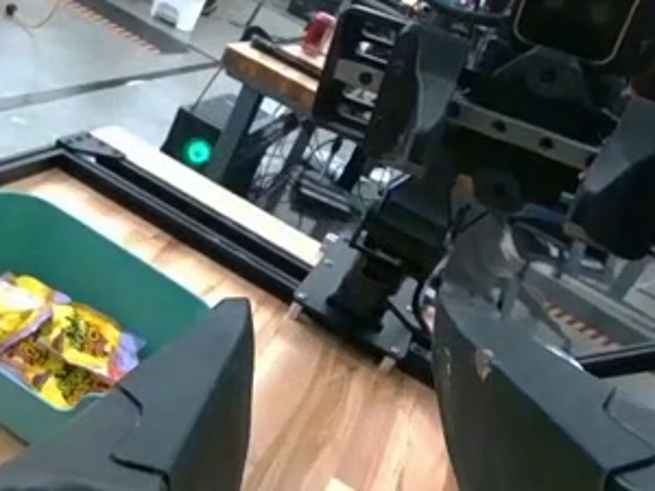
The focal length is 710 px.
The estimated depth of the green tray held yellow packets at [31, 324] from the camera is 47.7cm.
Relative to the camera, the point at [278, 378] sits at a depth of 62.7cm.
From where the picture was taken, the point at [254, 149] is about 230.6cm away.
